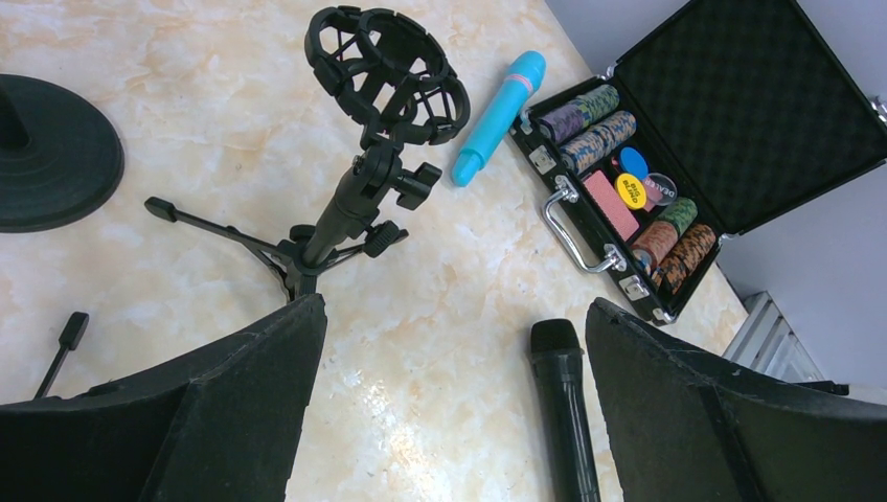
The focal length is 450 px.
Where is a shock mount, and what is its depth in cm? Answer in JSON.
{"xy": [387, 73], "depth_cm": 22.9}
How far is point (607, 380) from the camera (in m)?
0.127
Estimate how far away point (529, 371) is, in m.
0.436
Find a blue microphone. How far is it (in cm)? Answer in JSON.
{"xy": [499, 115], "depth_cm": 50.2}
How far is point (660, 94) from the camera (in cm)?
62.6
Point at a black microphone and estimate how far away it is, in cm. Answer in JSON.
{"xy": [565, 409], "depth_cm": 39.9}
